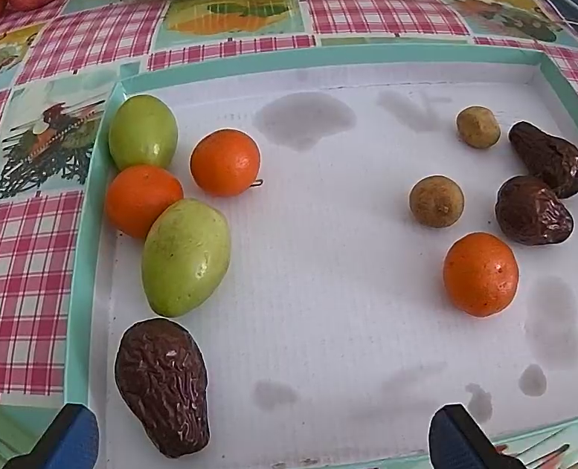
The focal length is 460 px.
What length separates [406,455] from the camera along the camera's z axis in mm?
168

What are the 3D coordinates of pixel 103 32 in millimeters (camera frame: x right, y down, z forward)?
(-155, -179, 345)

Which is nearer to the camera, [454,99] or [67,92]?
[454,99]

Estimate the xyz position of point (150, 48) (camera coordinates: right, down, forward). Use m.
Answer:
(-0.103, -0.146, 0.321)

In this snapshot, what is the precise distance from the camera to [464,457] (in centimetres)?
8.4

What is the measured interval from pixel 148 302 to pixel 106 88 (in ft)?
0.64

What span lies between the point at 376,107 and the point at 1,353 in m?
0.26

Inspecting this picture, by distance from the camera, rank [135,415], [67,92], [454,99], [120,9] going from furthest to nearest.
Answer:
[120,9] > [67,92] > [454,99] > [135,415]

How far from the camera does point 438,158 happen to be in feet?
0.82

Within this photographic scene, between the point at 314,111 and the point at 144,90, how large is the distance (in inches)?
4.27

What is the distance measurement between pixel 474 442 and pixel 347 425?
99 millimetres

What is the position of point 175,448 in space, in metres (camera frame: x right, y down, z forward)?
(-0.044, 0.082, 0.159)

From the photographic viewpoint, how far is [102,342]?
0.20 m

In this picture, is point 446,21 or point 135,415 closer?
point 135,415

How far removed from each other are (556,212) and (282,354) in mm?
151

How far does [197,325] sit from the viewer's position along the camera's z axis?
0.20 metres

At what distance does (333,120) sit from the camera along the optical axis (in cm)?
27.0

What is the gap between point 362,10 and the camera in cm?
33.6

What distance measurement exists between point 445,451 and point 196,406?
0.10m

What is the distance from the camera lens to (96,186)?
0.737 feet

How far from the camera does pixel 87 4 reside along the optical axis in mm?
401

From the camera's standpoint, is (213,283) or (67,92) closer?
(213,283)

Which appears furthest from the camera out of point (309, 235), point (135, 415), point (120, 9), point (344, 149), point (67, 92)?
point (120, 9)
